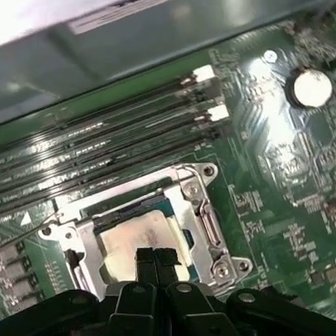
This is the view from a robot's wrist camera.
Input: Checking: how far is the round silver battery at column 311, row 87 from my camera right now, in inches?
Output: It's 7.4 inches away.
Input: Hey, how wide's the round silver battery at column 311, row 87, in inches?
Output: Close to 0.8 inches.
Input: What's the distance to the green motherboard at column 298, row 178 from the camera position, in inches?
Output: Close to 7.7 inches.
